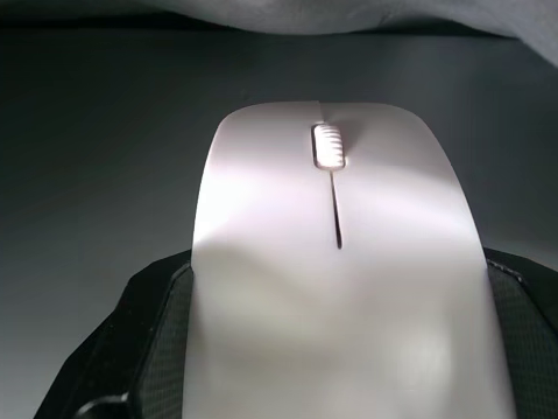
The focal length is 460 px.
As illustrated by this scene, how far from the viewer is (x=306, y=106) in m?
0.11

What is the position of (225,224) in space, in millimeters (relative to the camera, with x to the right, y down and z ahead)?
(-10, 3, 85)

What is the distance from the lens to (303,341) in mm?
72

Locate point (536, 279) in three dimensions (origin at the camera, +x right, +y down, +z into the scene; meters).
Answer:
(0.042, 0.011, 0.072)

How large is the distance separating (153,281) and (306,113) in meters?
0.05

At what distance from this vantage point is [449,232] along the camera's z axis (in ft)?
0.27

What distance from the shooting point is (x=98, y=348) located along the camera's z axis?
0.213 feet

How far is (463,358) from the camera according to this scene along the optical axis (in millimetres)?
71

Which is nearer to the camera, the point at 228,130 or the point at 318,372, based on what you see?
the point at 318,372

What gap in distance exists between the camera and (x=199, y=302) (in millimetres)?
78

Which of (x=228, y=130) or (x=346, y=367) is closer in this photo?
(x=346, y=367)

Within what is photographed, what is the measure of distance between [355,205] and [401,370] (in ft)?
0.10

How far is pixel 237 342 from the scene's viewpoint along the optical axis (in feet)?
0.24

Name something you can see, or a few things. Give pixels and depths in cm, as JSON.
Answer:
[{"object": "white mouse", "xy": [331, 200], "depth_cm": 8.6}]

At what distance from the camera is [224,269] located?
79 mm

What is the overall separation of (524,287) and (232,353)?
0.05 m
